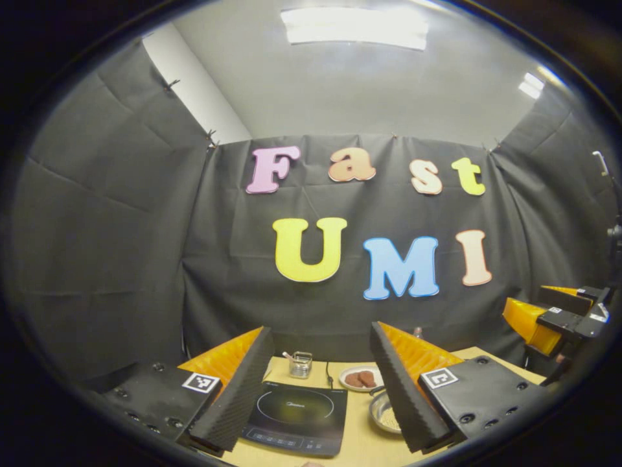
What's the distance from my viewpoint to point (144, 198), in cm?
76.2 centimeters
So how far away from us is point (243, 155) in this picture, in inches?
47.9 inches
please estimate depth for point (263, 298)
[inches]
36.3 inches
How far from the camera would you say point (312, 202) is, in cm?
103.6 centimeters
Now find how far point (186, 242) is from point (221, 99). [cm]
191.6 centimeters
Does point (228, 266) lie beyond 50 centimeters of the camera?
Yes
